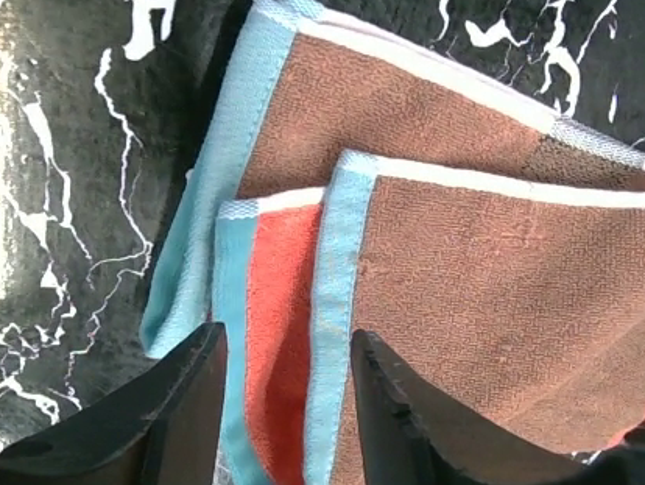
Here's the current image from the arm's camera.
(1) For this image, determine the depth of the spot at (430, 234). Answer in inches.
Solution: 8.2in
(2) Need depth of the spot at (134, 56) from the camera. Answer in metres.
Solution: 0.178m
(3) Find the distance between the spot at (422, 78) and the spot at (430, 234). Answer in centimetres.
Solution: 5.1cm
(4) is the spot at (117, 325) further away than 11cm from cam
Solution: yes
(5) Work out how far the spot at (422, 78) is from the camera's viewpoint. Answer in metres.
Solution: 0.194m
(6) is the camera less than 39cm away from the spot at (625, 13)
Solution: yes
